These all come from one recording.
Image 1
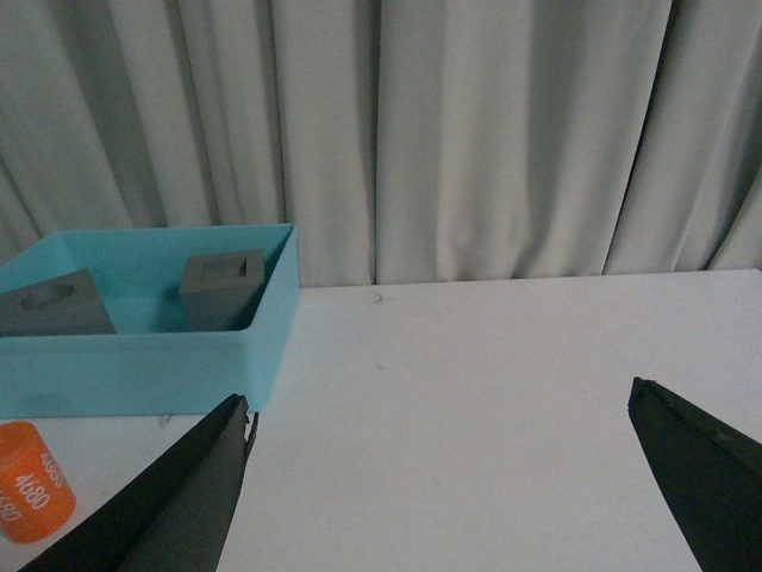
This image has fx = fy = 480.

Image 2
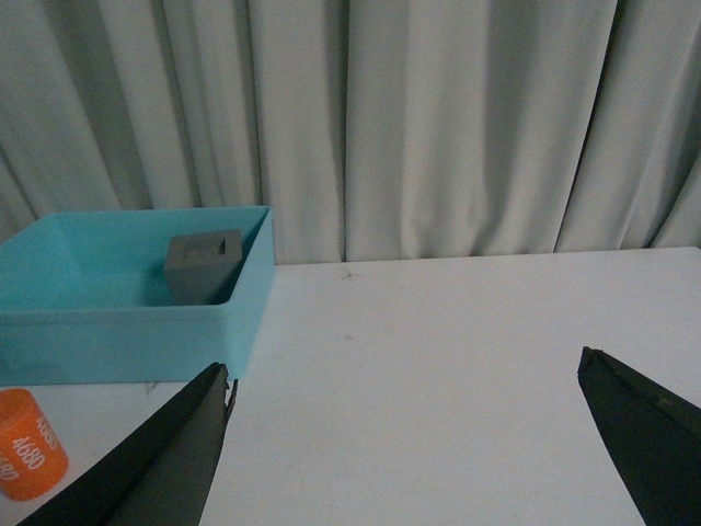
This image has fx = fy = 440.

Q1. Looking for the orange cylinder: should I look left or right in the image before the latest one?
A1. left

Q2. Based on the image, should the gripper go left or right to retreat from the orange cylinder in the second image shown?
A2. right

